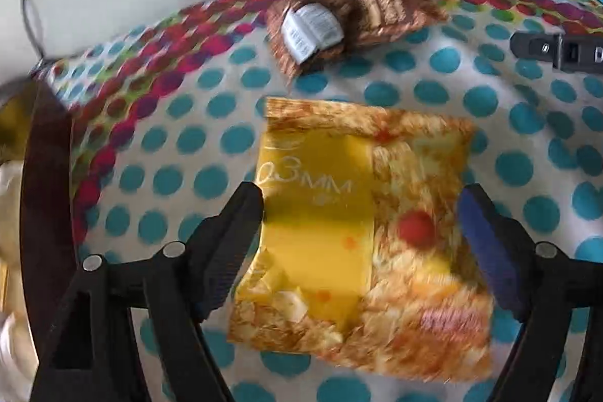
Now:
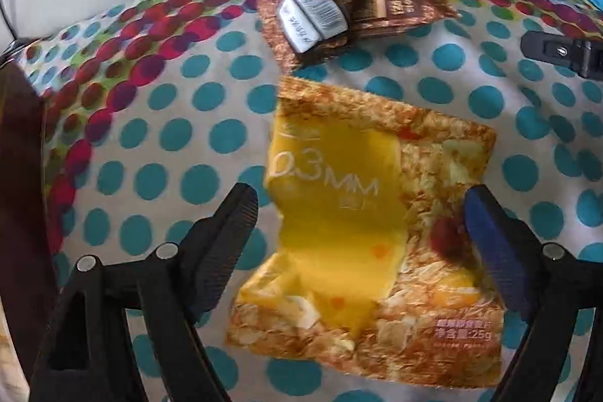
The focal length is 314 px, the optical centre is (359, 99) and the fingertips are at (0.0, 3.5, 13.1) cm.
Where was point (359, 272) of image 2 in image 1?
[337, 265]
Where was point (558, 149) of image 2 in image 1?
[553, 144]
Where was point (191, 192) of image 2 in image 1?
[203, 189]
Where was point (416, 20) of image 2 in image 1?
[407, 26]
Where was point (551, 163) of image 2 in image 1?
[545, 158]
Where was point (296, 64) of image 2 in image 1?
[296, 73]
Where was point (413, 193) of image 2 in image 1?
[384, 189]
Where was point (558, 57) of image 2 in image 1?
[542, 53]
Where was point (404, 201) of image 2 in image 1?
[374, 197]
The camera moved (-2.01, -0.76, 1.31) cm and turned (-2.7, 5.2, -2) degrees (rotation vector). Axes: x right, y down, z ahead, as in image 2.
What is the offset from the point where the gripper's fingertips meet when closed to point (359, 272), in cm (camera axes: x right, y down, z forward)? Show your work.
Match in image 1: (337, 265)
Lens distortion: large, but it mostly cancels out here
Corrected for the turn = (337, 265) rotated by (2.7, -5.2, 2) degrees = (303, 247)
Disparity in x = 303 - 359 = -56 px
Pixels from centre = 303 - 359 = -56 px
Depth = (focal length * move right - pixels from centre * move ahead) / disparity = (314 * (-2.01) - (-56) * 1.31) / (-56) = (-631.14 - (-73.36)) / (-56) = -557.78 / (-56) = 10.0 cm
Right of the camera ~ 0.0 cm
Down from the camera ~ 6.2 cm
Offset = (right, down, depth) - fingertips = (0.0, 6.2, 10.0) - (0.0, 3.5, 13.1) = (0.0, 2.7, -3.1) cm
Between the fingers? maybe
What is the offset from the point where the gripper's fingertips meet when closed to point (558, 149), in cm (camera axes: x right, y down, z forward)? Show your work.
Match in image 1: (553, 144)
Lens distortion: too large to triangulate
Depth ~ 16.6 cm
Right of the camera ~ 12.5 cm
Down from the camera ~ 3.2 cm
Offset = (right, down, depth) - fingertips = (12.5, 3.2, 16.6) - (0.0, 3.5, 13.1) = (12.5, -0.3, 3.5) cm
Between the fingers? no
